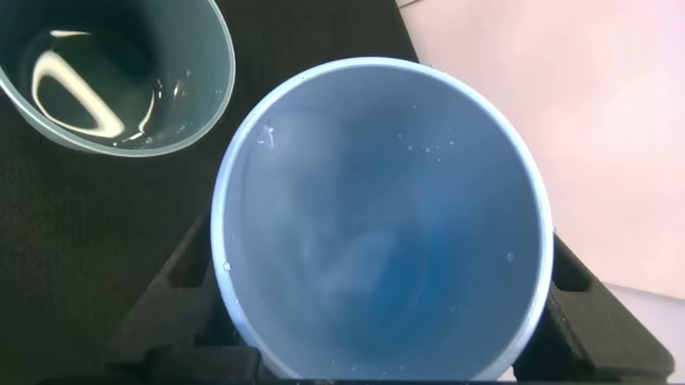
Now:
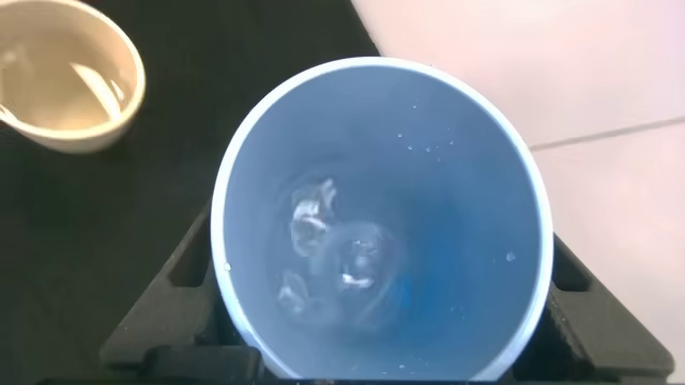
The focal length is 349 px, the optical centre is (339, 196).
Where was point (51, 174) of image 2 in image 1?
out of view
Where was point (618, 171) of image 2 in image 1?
out of view
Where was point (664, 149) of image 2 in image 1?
out of view
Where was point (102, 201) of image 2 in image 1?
out of view
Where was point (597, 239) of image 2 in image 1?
[604, 93]
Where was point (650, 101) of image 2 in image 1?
out of view
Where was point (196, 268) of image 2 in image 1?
on the gripper
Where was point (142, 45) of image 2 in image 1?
out of view
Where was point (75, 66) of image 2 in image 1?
out of view
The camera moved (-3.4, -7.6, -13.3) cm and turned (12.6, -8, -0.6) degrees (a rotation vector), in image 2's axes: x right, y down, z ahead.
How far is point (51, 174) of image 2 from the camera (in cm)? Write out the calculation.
Match in image 1: out of view, so can't triangulate
Depth ≈ 25.9 cm
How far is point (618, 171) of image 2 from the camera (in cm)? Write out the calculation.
Match in image 1: out of view, so can't triangulate
Depth ≈ 36.6 cm
